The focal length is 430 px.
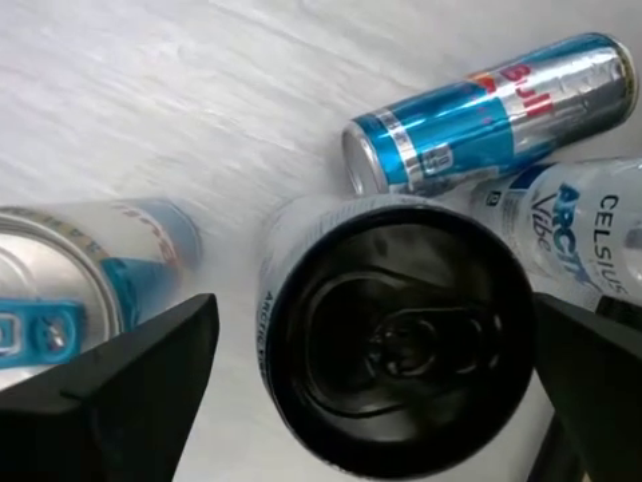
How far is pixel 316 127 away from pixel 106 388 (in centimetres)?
19.2

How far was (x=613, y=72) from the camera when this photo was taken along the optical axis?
19.4cm

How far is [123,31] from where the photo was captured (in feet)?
0.711

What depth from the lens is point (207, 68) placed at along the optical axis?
0.223 meters

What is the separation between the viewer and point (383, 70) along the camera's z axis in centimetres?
23.4

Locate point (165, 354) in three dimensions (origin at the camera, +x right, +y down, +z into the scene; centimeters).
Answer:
(-2.7, 2.0, 7.6)

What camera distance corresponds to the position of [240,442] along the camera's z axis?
0.808 feet

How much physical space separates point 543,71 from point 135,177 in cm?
20.5

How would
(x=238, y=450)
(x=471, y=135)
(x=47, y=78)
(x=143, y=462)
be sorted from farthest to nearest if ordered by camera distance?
1. (x=238, y=450)
2. (x=47, y=78)
3. (x=471, y=135)
4. (x=143, y=462)

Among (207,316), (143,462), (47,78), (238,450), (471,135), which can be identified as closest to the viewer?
(143,462)

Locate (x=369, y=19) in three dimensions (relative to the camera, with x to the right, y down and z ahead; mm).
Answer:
(26, -118, 230)

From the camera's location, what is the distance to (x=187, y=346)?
0.084m

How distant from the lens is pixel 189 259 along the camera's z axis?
0.188 m

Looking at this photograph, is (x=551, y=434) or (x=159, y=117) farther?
(x=551, y=434)

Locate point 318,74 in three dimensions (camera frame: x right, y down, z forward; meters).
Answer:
(-0.001, -0.088, 0.230)

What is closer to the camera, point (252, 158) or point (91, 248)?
point (91, 248)

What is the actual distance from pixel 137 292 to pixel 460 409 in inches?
3.21

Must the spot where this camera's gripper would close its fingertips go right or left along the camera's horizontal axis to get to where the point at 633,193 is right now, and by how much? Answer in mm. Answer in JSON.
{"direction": "right", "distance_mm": 89}

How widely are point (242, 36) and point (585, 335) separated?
0.208 meters

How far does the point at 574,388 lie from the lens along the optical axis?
0.090 metres

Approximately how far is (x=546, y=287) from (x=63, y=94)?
28.6cm

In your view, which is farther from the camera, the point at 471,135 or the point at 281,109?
the point at 281,109

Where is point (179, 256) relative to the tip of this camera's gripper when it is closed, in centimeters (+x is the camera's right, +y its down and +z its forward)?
(-6.7, -1.3, 5.6)

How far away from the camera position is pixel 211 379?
24.1 centimetres

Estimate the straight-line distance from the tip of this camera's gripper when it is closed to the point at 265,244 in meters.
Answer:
0.134

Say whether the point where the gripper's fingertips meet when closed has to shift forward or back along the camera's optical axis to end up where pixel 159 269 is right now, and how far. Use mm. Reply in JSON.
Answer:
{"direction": "forward", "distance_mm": 24}

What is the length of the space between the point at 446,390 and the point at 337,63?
0.191 meters
